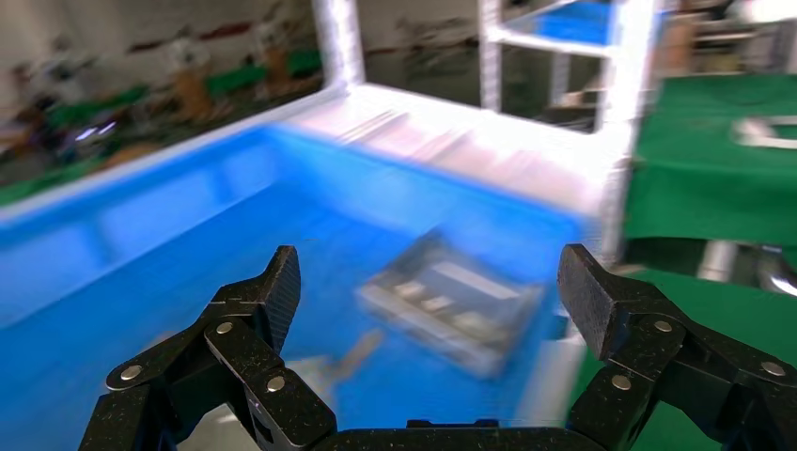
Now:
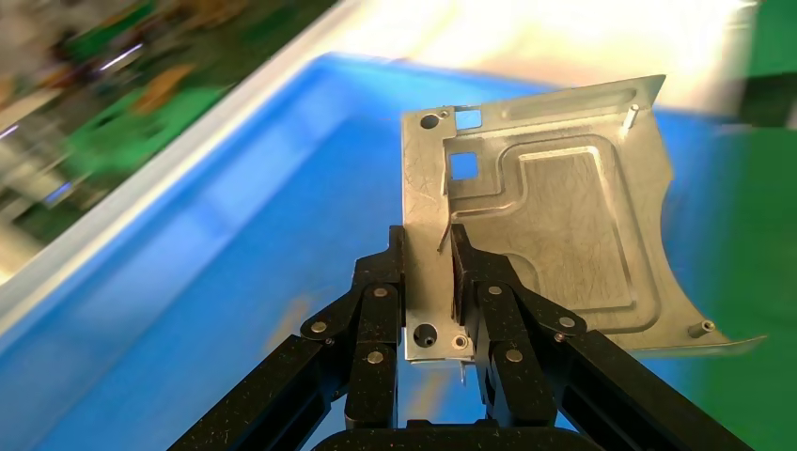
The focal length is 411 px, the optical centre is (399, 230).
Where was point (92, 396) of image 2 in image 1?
out of view
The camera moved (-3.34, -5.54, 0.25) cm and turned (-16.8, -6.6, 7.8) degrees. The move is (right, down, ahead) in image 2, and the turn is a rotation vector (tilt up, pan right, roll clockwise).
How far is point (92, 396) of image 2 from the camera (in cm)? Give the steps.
In image 1: out of view, so can't triangulate
Depth by eye ≈ 27.9 cm
